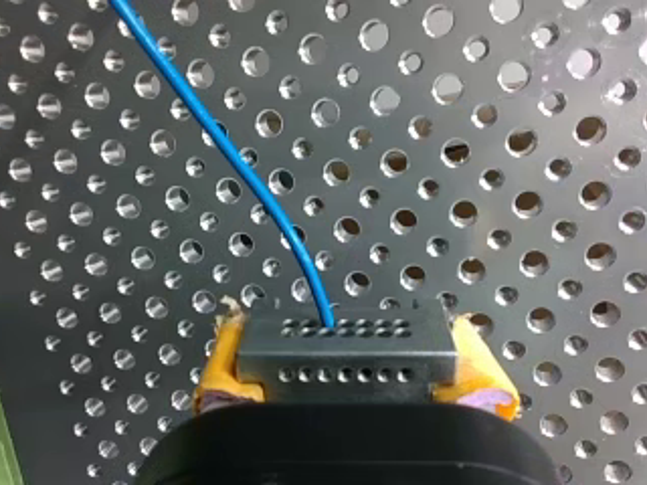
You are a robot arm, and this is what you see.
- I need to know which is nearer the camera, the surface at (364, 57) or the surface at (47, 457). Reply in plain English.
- It looks like the surface at (364, 57) is nearer.
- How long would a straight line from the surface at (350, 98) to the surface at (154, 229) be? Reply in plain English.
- Around 0.088 meters.
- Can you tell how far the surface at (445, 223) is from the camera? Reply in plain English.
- 0.204 meters.
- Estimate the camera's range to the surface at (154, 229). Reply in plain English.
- 0.229 meters from the camera.
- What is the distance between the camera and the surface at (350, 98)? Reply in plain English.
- It's roughly 0.200 meters from the lens.
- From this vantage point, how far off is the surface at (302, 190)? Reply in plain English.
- 0.212 meters.
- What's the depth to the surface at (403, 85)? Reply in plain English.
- 0.195 meters or so.
